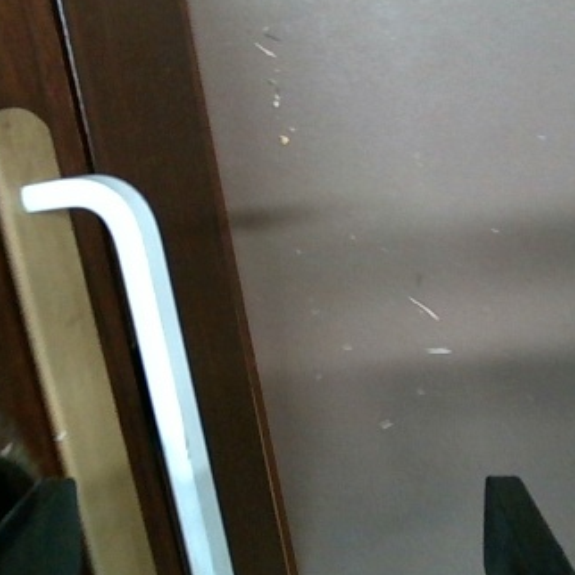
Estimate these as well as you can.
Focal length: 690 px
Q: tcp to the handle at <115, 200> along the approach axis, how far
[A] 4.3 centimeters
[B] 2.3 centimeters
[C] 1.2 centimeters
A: [B]
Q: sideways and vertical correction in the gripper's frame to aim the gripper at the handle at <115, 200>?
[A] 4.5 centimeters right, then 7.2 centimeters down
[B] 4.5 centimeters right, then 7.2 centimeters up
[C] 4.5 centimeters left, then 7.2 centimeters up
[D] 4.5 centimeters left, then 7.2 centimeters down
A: [C]
